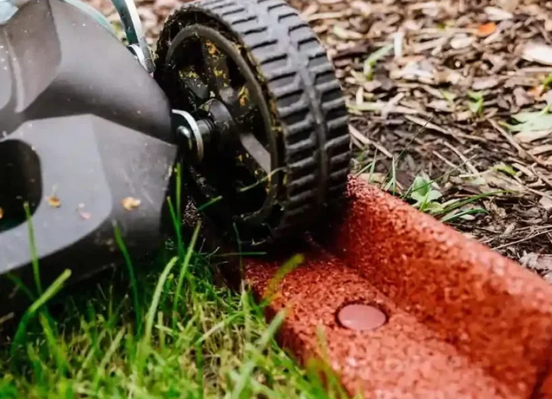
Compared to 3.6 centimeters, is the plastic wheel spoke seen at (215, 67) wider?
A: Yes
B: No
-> B
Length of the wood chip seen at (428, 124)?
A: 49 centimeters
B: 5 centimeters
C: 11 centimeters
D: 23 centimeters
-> B
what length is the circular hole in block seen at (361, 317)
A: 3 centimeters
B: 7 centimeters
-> A
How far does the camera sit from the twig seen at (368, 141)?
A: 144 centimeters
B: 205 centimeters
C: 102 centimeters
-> C
